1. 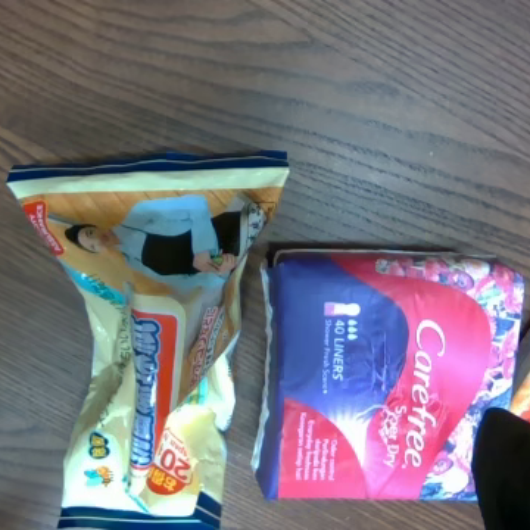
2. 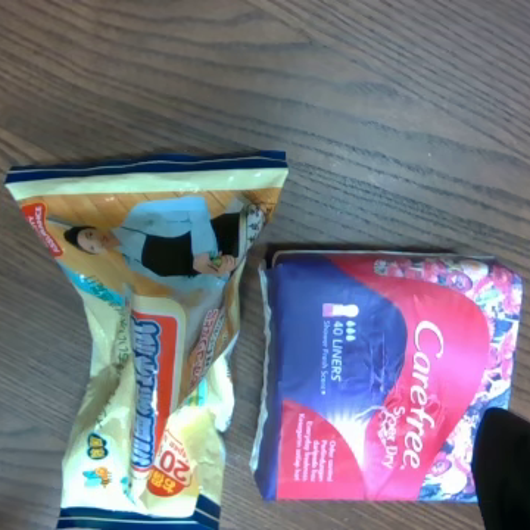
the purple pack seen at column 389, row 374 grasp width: 12.0 cm
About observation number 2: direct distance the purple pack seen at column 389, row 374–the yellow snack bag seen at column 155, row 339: 11.5 cm
